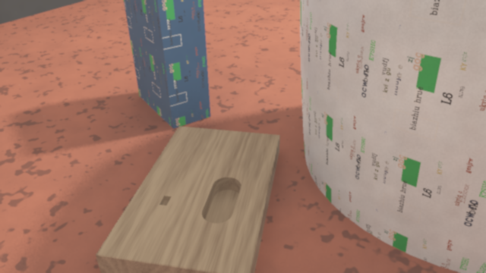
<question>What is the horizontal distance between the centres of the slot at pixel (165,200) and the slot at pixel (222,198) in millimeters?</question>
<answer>35 millimeters</answer>
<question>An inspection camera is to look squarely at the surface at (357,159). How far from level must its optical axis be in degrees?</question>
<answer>6°</answer>
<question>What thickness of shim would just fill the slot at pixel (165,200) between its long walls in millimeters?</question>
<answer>5 millimeters</answer>
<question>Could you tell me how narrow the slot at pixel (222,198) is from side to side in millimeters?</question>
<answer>19 millimeters</answer>
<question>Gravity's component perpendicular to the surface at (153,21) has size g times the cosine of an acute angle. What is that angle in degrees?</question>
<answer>90°</answer>
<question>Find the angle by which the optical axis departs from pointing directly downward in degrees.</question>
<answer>58°</answer>
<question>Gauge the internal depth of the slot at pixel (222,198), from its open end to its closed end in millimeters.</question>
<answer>11 millimeters</answer>
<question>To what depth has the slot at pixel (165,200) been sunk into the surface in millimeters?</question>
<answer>3 millimeters</answer>
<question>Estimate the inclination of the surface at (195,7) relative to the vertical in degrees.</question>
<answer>0°</answer>
